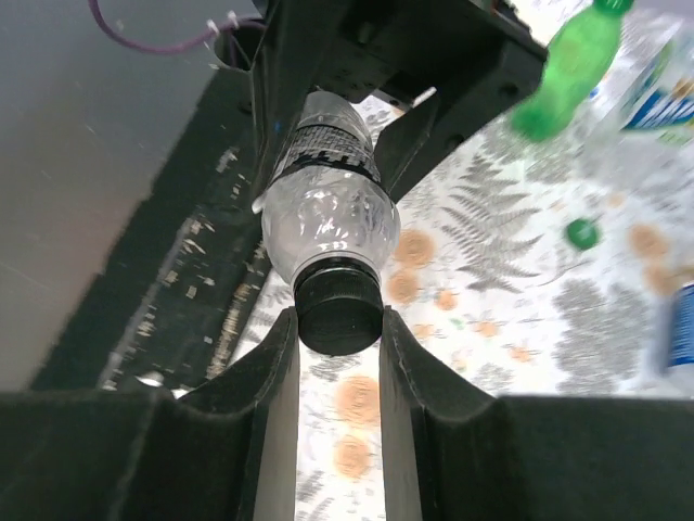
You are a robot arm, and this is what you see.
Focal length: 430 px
Prompt: Would you say the small black round plastic cap is wider than 1.1 centimetres?
[1] Yes [2] No
Response: 1

Prompt: For this image, determine the depth of the small black round plastic cap.
[1] 8.9 centimetres [2] 4.0 centimetres [3] 13.3 centimetres [4] 5.9 centimetres
Response: 3

Prompt: What's the range from the camera to the green bottle?
[1] 187.9 centimetres [2] 36.6 centimetres [3] 109.0 centimetres [4] 63.2 centimetres
Response: 2

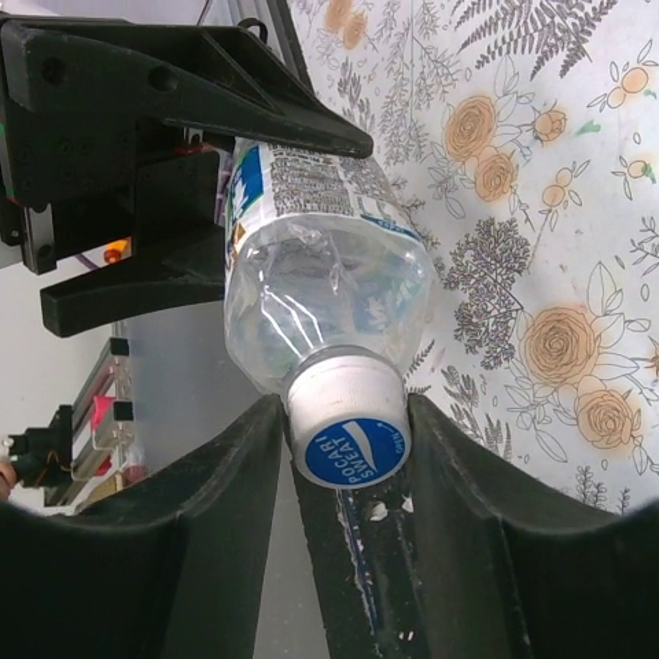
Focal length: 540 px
Prompt: Would you say the white cap is wider than 7 centimetres?
[1] Yes [2] No
Response: 2

Prompt: For this image, determine the depth of the bottle.
[1] 49.2 centimetres [2] 15.5 centimetres [3] 27.6 centimetres
Response: 2

Prompt: What's the range from the camera to the white cap?
[1] 12.9 centimetres [2] 54.9 centimetres [3] 26.6 centimetres
Response: 1

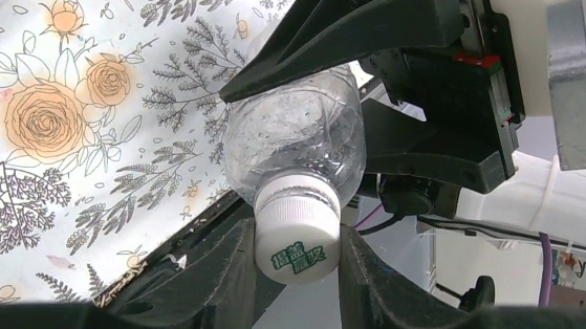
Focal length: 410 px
Prompt: Would you say the bottle at (295, 146) is wider than 2 centimetres?
[1] Yes [2] No
Response: 1

Prompt: For this image, determine the depth of the bottle at (295, 146).
[1] 16.1 centimetres [2] 23.0 centimetres [3] 7.8 centimetres [4] 11.2 centimetres
Response: 1

Prompt: What's the range from the camera to the white cap?
[1] 12.9 centimetres [2] 6.6 centimetres
Response: 1

